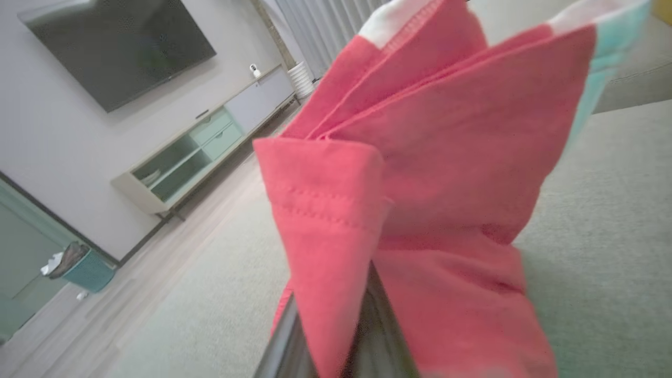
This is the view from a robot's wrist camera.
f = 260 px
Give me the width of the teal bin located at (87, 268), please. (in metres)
0.256 m.

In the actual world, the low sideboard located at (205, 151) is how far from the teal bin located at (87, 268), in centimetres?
114.7 cm.

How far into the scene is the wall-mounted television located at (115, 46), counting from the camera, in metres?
1.888 m.

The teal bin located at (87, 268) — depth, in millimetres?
1680 mm.

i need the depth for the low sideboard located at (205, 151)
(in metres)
2.133 m.

